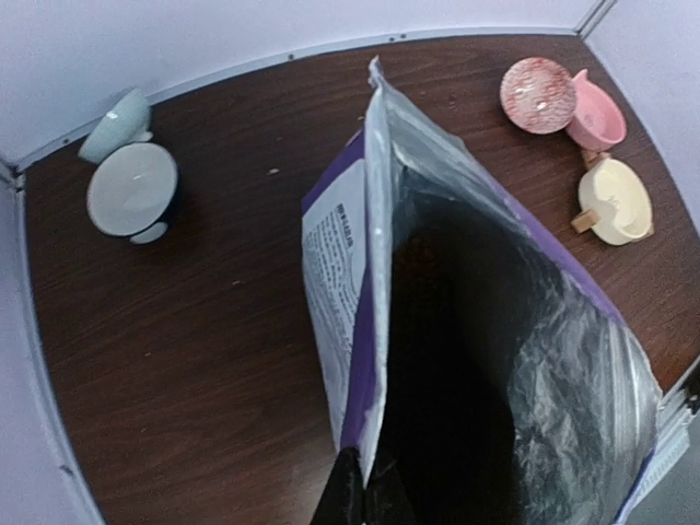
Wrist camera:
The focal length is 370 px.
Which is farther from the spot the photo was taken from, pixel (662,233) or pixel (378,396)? Comparing pixel (378,396) and pixel (662,233), the more distant object is pixel (662,233).
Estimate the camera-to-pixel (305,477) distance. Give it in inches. The camera is separated from pixel (305,477) by 13.7 inches.
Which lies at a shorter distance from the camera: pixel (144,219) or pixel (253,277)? Of the two, pixel (144,219) and pixel (253,277), the one nearest the camera is pixel (144,219).
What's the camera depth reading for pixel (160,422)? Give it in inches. Pixel (160,422) has a depth from the camera of 13.4 inches.
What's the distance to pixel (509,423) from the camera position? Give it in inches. Looking through the camera, pixel (509,423) is about 5.8 inches away.
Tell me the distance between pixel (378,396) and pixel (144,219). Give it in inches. Taking depth into account, pixel (378,396) and pixel (144,219) are 13.5 inches apart.
